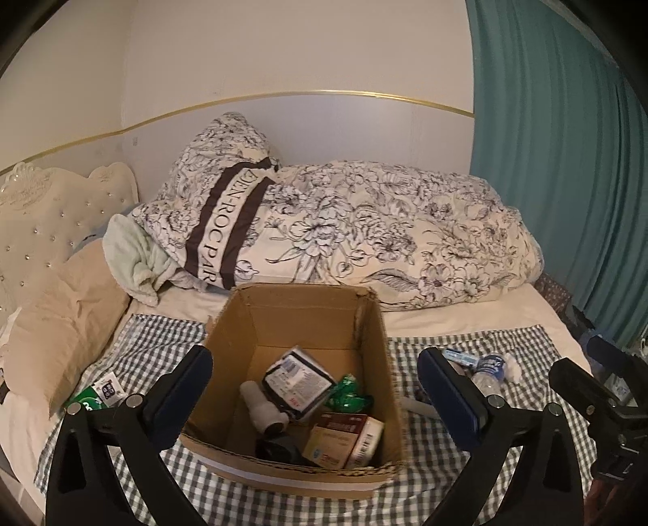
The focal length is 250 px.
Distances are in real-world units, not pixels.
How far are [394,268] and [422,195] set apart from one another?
1.086 feet

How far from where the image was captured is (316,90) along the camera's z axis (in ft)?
3.023

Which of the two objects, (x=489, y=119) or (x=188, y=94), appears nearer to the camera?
(x=489, y=119)

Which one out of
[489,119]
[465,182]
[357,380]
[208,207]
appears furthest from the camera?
[489,119]

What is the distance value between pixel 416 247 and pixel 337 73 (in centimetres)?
93.3

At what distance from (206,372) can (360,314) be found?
1.079 feet

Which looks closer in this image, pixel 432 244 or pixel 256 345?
pixel 256 345

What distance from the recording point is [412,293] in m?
0.520

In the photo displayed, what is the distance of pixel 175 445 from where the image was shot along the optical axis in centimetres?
27.9

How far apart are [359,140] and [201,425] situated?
46.90 inches

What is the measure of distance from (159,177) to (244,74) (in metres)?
0.790

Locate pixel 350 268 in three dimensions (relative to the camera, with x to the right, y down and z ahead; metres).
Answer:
(0.076, -0.018, 0.512)

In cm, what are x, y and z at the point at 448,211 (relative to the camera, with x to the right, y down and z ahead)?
(41.5, -20.5, 67.4)

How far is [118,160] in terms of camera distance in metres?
1.108

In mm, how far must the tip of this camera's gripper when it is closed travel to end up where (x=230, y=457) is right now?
149

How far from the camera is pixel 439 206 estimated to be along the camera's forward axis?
2.250 ft

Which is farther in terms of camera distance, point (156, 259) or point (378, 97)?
point (378, 97)

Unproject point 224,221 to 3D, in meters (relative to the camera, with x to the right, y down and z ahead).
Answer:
(-0.190, -0.119, 0.499)

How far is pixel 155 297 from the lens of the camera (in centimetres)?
57.3

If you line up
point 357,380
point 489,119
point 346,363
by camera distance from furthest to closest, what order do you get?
point 489,119, point 346,363, point 357,380

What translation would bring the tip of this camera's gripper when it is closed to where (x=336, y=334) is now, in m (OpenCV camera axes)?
(0.040, 0.066, 0.305)

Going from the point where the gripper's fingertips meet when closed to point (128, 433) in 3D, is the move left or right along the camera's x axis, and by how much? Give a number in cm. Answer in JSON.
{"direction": "left", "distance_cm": 5.4}

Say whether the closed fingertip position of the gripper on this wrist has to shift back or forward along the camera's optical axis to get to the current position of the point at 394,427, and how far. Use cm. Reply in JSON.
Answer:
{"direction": "forward", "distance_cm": 7.7}

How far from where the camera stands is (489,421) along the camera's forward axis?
0.182ft

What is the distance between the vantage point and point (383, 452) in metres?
0.209

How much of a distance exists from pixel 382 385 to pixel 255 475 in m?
0.180

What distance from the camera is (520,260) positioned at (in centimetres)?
55.5
